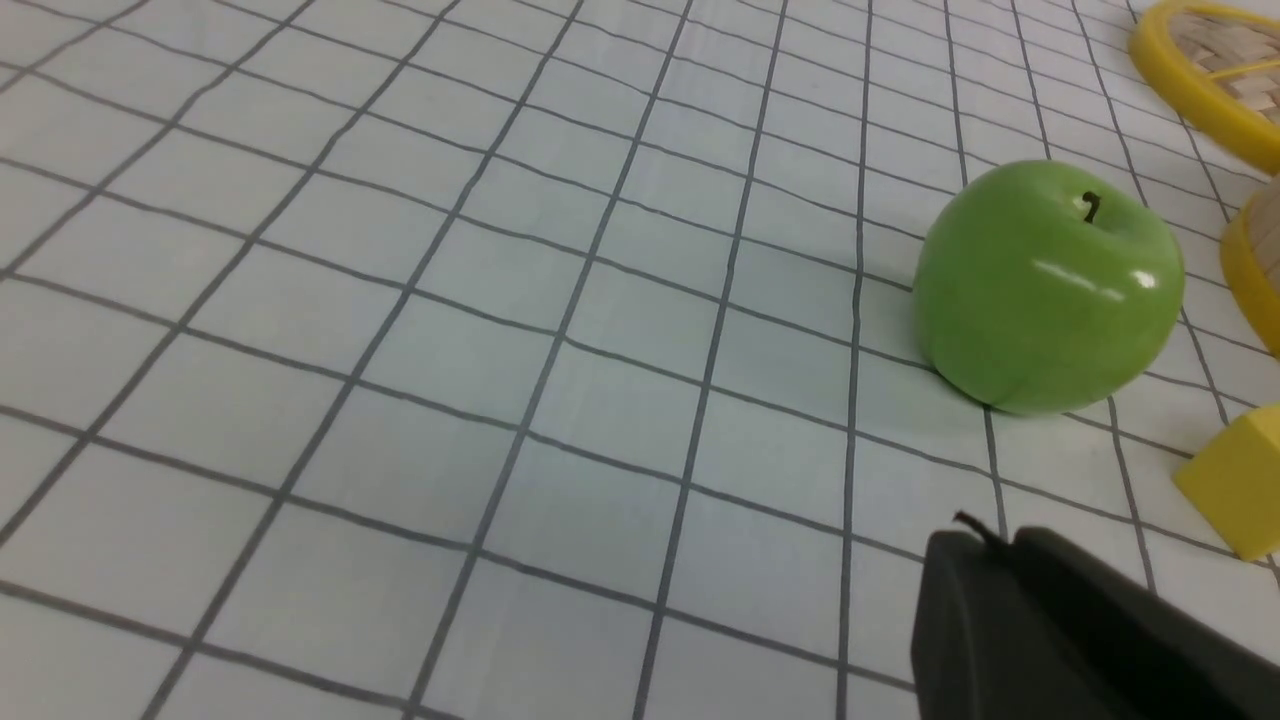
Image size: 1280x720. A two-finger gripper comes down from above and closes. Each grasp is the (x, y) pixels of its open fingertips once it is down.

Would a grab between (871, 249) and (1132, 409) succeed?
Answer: No

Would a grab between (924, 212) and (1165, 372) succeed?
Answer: Yes

